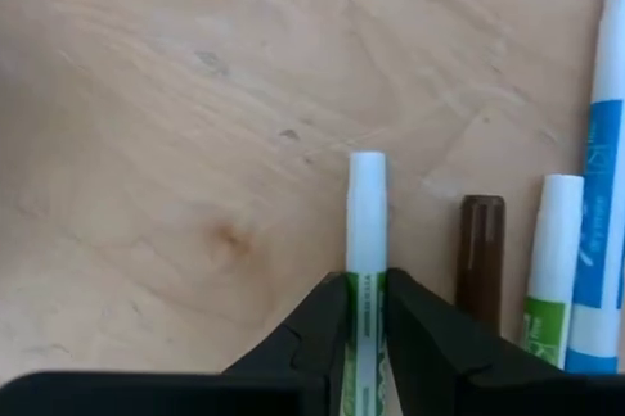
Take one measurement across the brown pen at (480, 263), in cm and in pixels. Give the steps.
Real size ≈ 1.0 cm
Opposite edges: (456, 262), (501, 264)
Size in the image = √((501 − 456)² + (264 − 262)²) = 45 px
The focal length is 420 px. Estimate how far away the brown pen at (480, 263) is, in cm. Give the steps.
Depth = focal length × real size ÷ size in the image = 420 × 1.0 ÷ 45 = 9.3 cm
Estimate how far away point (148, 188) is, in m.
0.109
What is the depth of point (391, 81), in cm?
10.3
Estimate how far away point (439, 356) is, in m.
0.067
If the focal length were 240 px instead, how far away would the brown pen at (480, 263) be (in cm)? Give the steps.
Depth = focal length × real size ÷ size in the image = 240 × 1.0 ÷ 45 = 5.3 cm
